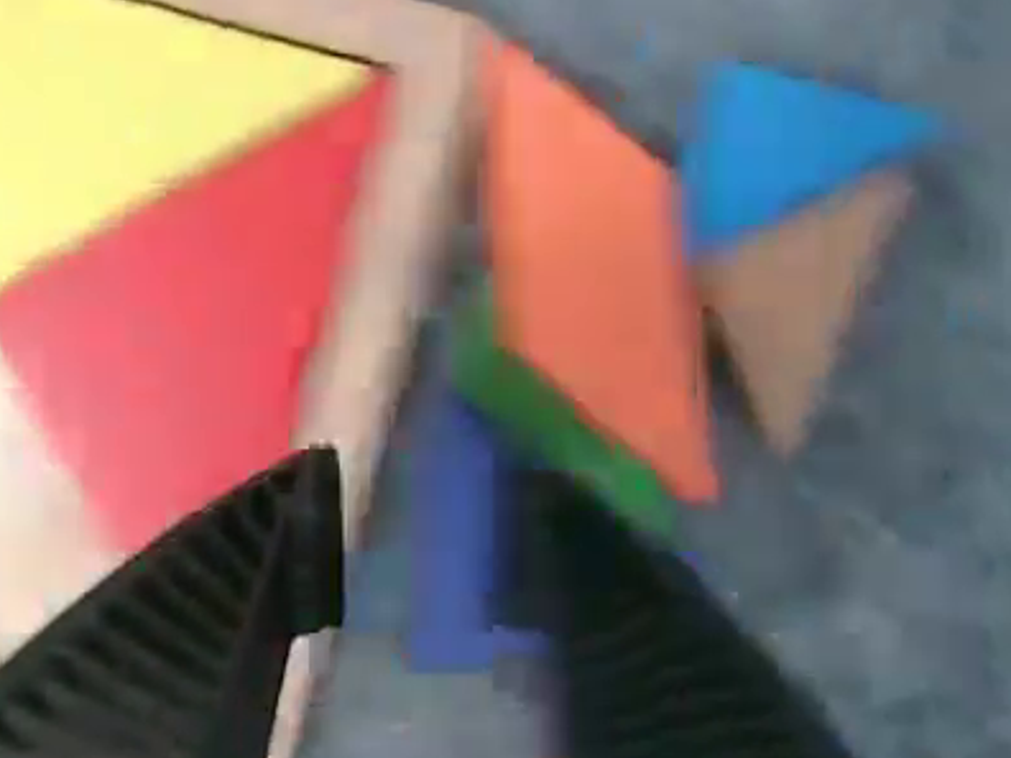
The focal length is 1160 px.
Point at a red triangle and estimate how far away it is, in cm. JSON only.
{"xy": [159, 343], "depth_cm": 16.8}
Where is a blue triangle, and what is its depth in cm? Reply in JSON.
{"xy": [782, 139], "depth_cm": 17.1}
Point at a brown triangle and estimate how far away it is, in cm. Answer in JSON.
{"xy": [782, 292], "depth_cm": 17.2}
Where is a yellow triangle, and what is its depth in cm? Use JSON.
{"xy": [16, 103], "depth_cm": 16.6}
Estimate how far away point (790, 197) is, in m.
0.172
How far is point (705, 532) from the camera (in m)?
0.183
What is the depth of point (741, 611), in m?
0.184
